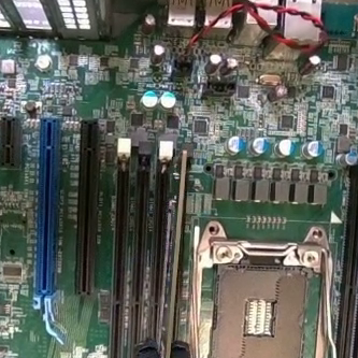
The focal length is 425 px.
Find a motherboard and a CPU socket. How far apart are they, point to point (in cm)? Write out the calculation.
Motherboard: pixel (22, 223), depth ≈ 22.6 cm
CPU socket: pixel (258, 300), depth ≈ 23.0 cm
Difference across the image ≈ 13.3 cm
Depth difference = 23.0 - 22.6 = 0.4 cm
Distance = √(difference across the image² + depth difference²) = √(13.3² + 0.4²) = 13.3 cm
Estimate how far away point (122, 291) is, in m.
0.23
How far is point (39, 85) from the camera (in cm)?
22.0
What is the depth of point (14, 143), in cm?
21.4
